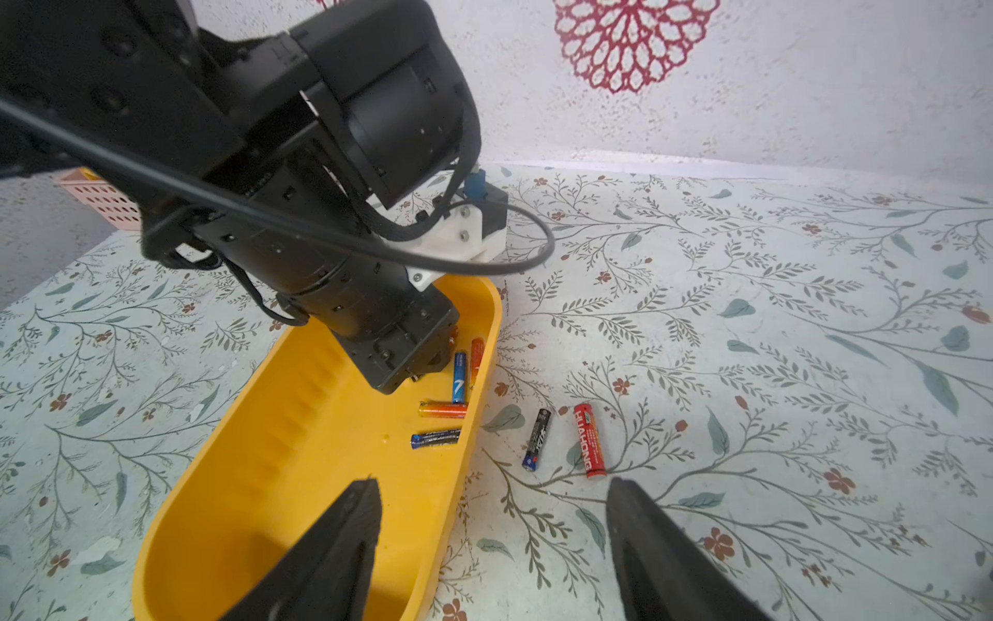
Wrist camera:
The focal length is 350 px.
1. State the lateral offset of the blue battery located at column 460, row 376 with respect to the gripper tips. Report lengths in millimetres.
left: 28
2. How far across, left or right, is the orange battery located at column 432, row 408 from the jaws, in millimetres?
left: 49
3. How far are the tips of the gripper jaws from the shallow yellow-orange plastic storage box located at column 308, row 432, in millimetres? Just the number.
244
4. What lateral offset do the fingertips have to make up to be aligned with the red battery located at column 591, row 449, in millimetres?
right: 67
5. From the fingertips, how far forward (along the gripper axis) is the blue battery located at column 460, row 376, in millimetres? Just the number.
169
